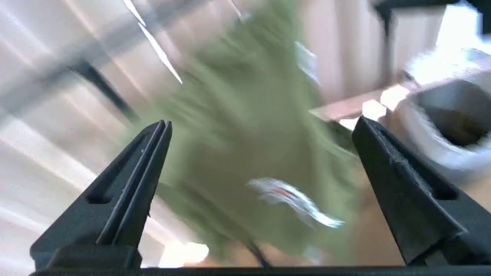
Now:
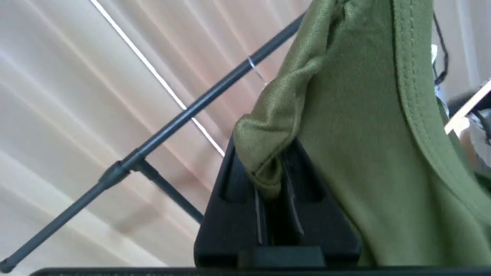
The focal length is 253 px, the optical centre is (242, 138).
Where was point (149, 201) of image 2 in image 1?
[94, 120]
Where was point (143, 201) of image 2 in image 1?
[86, 119]
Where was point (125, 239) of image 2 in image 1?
[65, 156]
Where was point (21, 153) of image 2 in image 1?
out of view
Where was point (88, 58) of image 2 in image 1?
out of view
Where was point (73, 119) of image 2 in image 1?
out of view
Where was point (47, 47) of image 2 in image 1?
out of view
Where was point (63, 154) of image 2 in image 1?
out of view
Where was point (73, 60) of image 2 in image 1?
out of view
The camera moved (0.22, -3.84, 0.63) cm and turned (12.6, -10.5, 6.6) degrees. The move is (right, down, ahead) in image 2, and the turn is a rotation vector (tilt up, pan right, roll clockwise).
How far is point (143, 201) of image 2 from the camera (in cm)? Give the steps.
Same point in image 1: (86, 119)
Lens distortion: small
Without the rotation = (86, 119) rotated by (-12.6, 10.5, -6.6) degrees = (144, 188)
Shift in y = 188 - 201 = -13 px
Pixels from centre = 188 - 138 = 50 px
Depth = (focal length · move down - pixels from centre · move ahead) / shift = (253 · (-3.84) - 50 · 0.63) / (-13) = (-971.52 - 31.5) / (-13) = -1003.02 / (-13) = 77.2 cm
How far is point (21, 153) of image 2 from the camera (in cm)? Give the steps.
Same point in image 1: out of view, so can't triangulate
Depth by eye ≈ 55.3 cm
